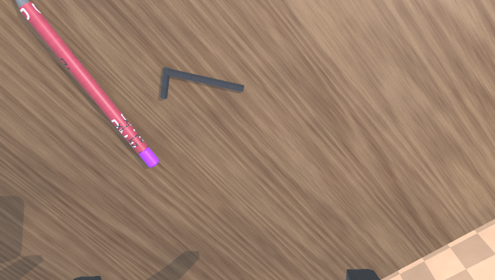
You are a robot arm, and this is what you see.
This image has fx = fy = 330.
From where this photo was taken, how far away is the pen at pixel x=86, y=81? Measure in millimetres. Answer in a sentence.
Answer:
The estimated depth of the pen at pixel x=86, y=81 from the camera is 189 mm.
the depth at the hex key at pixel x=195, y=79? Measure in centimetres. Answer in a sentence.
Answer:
The range from the camera to the hex key at pixel x=195, y=79 is 18.9 cm.
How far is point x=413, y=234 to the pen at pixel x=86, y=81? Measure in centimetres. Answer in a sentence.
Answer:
The direct distance between point x=413, y=234 and the pen at pixel x=86, y=81 works out to 23.7 cm.
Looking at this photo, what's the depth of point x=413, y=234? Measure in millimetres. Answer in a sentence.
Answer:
Point x=413, y=234 lies at roughly 231 mm from the camera.
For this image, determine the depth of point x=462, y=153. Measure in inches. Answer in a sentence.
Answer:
In this image, the depth of point x=462, y=153 is roughly 8.1 in.
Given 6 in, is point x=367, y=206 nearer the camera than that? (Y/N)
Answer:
N
